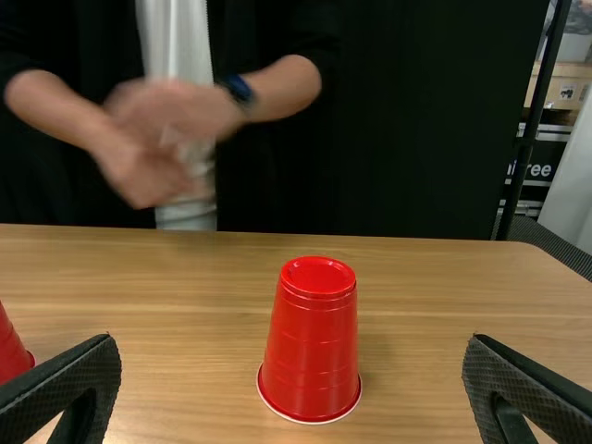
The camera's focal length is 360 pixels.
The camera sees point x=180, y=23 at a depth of 535 millimetres.
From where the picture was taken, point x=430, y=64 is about 816 millimetres away.
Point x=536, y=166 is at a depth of 1853 millimetres.
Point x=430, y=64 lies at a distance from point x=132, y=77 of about 638 millimetres.
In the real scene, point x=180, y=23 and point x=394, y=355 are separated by 541 millimetres, point to point.
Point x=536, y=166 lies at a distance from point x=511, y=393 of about 2193 millimetres.
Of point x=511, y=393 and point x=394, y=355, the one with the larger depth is point x=394, y=355.
